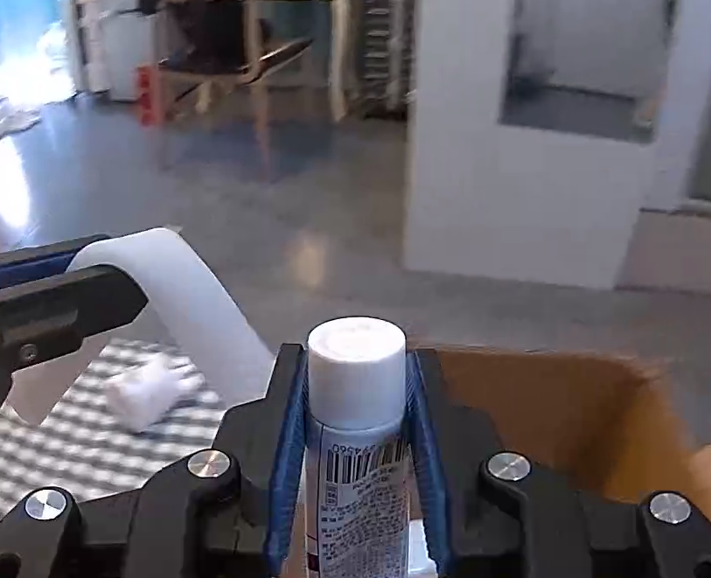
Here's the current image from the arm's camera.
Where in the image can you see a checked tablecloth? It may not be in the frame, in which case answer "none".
(52, 468)
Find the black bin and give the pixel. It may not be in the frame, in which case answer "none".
none
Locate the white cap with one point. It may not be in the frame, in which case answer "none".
(358, 377)
